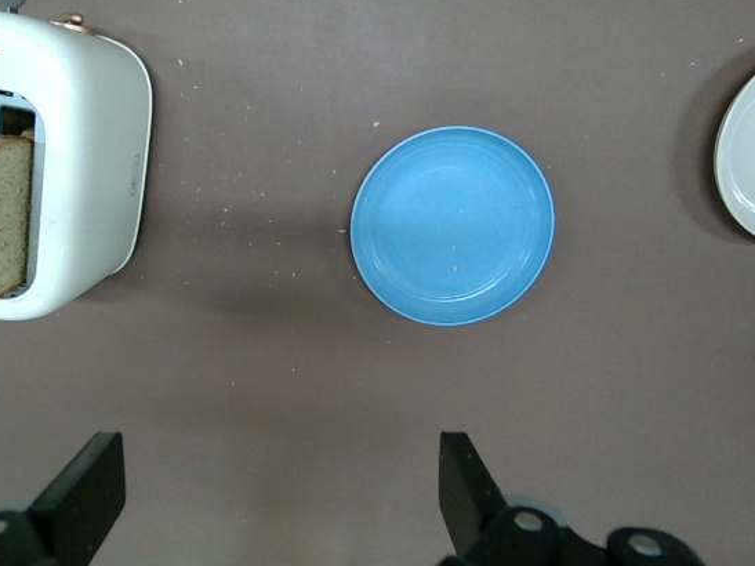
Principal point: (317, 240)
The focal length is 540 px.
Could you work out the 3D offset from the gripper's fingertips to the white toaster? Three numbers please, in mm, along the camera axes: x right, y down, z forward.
[-165, -172, 196]
